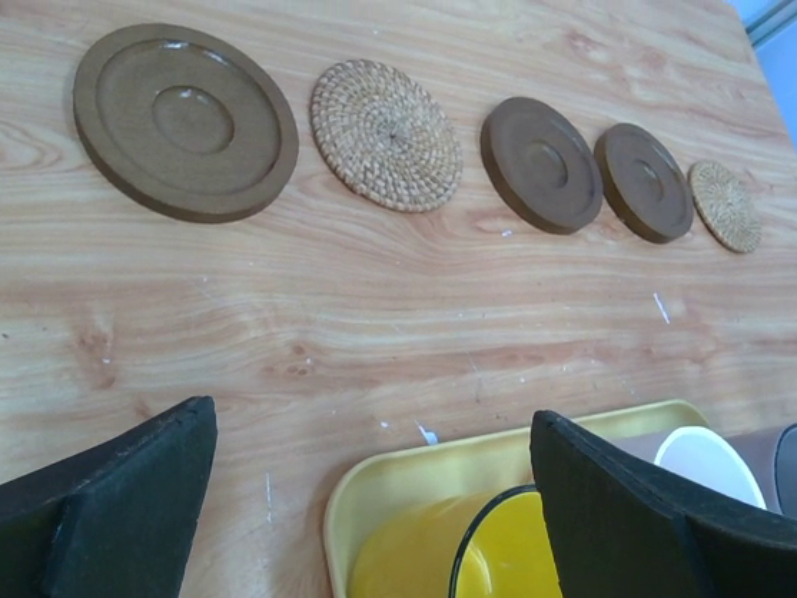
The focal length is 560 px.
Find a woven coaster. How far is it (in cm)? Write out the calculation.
Location: (385, 139)
Edge pixels: (323, 74), (448, 200)
Apparent size = √((448 - 323)² + (200 - 74)²) = 177 px
True size ≈ 10.8 cm
Distance = focal length · true size / apparent size = 560 · 10.8 / 177 = 34.2 cm
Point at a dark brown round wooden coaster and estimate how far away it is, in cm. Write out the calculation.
Location: (648, 196)
Edge pixels: (609, 130), (677, 238)
Apparent size = √((677 - 609)² + (238 - 130)²) = 128 px
True size ≈ 10.5 cm
Distance = focal length · true size / apparent size = 560 · 10.5 / 128 = 45.9 cm
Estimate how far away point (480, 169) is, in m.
0.385
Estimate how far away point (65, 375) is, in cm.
22.6
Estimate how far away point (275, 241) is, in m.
0.291
